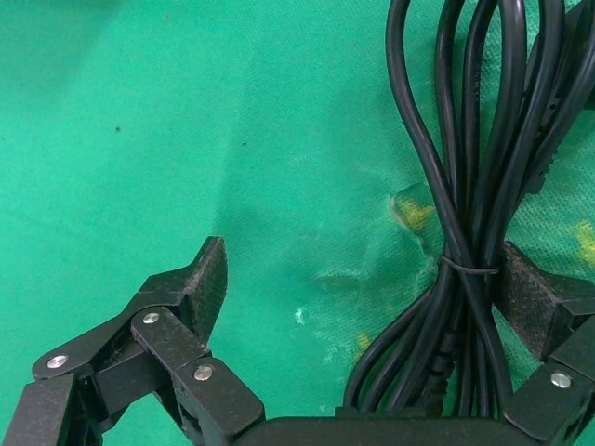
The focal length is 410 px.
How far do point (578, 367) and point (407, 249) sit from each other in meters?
0.080

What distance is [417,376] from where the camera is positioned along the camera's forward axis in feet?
0.465

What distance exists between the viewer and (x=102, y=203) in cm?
21.5

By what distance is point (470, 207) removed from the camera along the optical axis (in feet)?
0.440

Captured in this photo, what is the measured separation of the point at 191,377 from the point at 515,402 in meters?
0.066

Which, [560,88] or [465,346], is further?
[465,346]

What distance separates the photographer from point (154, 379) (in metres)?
0.109

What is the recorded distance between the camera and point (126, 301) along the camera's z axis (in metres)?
0.215

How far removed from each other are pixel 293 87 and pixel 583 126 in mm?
108

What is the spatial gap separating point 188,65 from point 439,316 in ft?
0.494

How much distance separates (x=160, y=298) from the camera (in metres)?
0.121

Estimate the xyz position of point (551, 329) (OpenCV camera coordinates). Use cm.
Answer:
(7.2, 3.0, 10.8)

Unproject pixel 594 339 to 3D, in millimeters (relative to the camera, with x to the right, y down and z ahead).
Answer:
(70, 28, 89)

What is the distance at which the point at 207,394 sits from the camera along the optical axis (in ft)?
0.275

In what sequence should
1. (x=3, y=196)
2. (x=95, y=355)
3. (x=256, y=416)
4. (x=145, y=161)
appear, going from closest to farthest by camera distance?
(x=256, y=416), (x=95, y=355), (x=145, y=161), (x=3, y=196)

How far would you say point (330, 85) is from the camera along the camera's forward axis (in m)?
0.161

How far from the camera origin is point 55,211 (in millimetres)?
229

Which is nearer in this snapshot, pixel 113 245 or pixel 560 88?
pixel 560 88

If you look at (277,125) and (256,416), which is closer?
(256,416)

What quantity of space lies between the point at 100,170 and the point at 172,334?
0.140 m

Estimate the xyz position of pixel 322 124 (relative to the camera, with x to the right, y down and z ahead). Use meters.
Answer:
(0.010, -0.040, 0.164)

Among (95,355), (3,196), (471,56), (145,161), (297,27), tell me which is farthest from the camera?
(3,196)
